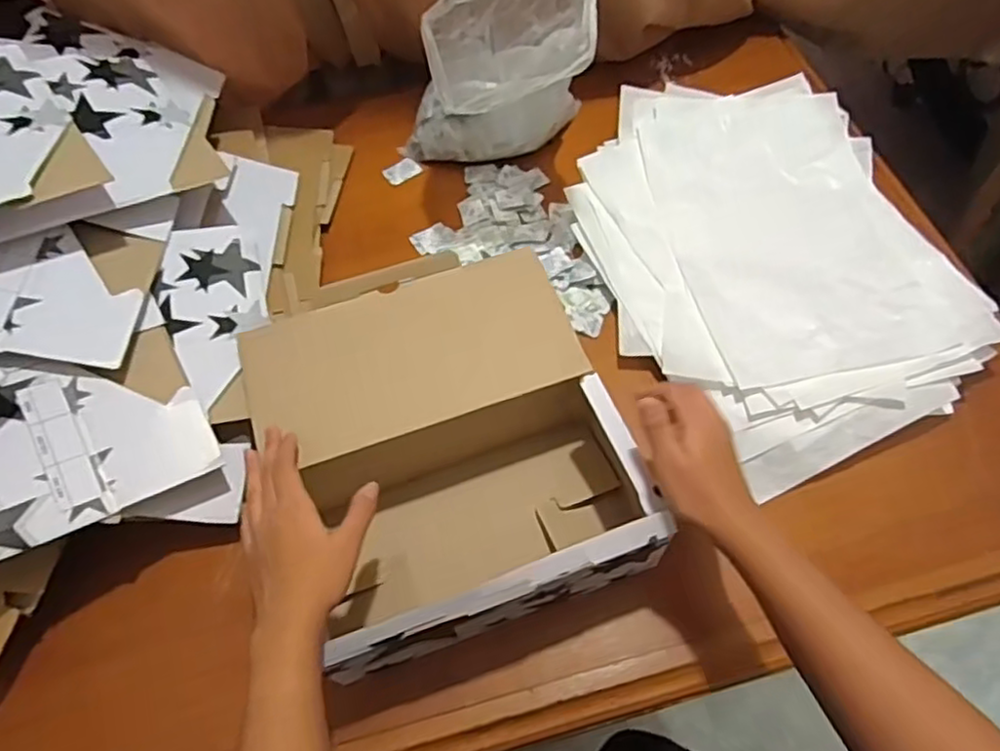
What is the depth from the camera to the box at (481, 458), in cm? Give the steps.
Opposite edges: (327, 634), (675, 525)
Real span parallel to the image plane ≈ 31.4 cm
Span in pixels = sqrt((675 - 327)^2 + (634 - 525)^2) = 365 px
Focal length ≈ 680 px
Depth = focal length * real span / span in pixels = 680 * 31.4 / 365 = 58.5 cm
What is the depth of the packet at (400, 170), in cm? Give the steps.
Opposite edges: (386, 180), (418, 162)
Real span parallel to the image plane ≈ 4.4 cm
Span in pixels = sqrt((418 - 386)^2 + (180 - 162)^2) = 37 px
Depth = focal length * real span / span in pixels = 680 * 4.4 / 37 = 80.9 cm
